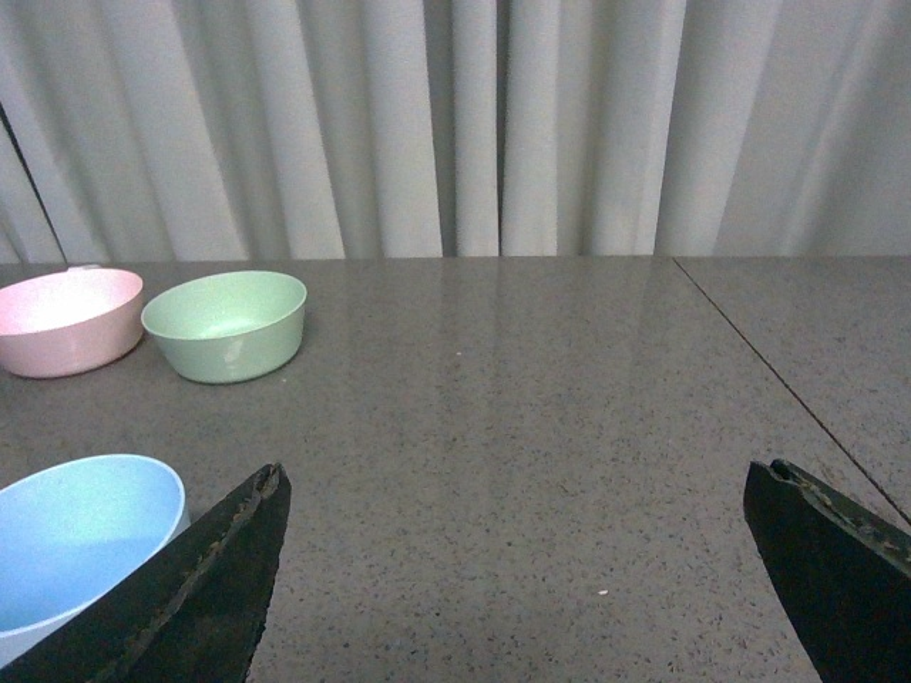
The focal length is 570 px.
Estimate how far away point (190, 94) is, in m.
0.549
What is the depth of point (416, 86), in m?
0.546
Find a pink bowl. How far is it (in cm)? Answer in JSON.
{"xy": [51, 313], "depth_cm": 47.1}
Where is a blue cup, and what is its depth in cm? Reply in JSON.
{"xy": [83, 520], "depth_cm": 22.3}
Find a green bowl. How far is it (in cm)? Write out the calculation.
Position in the image: (229, 340)
Opposite edges: (156, 340), (304, 315)
Apparent span = √((304 − 156)² + (340 − 315)²) = 150 px
Physical span ≈ 10.0 cm
Depth = focal length × physical span ÷ apparent span = 570 × 10.0 ÷ 150 = 38.0 cm
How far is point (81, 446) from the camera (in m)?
0.351
